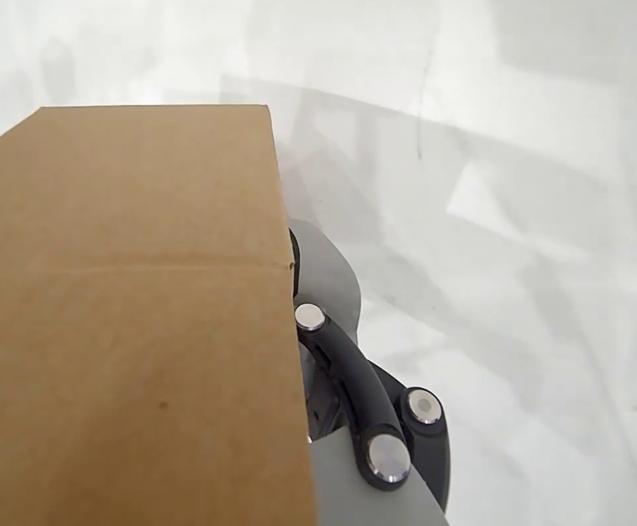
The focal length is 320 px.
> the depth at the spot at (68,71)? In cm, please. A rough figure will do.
20 centimeters
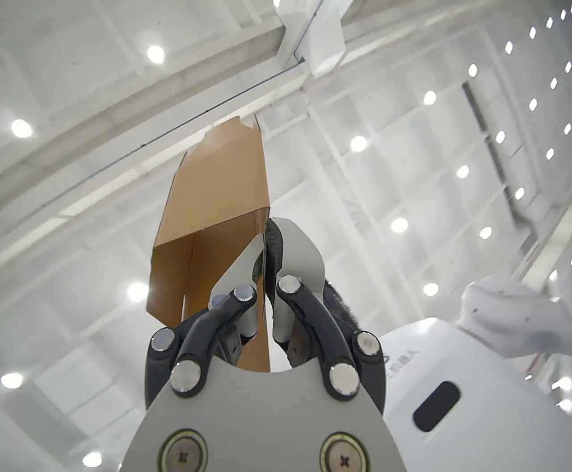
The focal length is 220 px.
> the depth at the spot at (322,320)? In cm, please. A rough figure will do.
7 centimeters
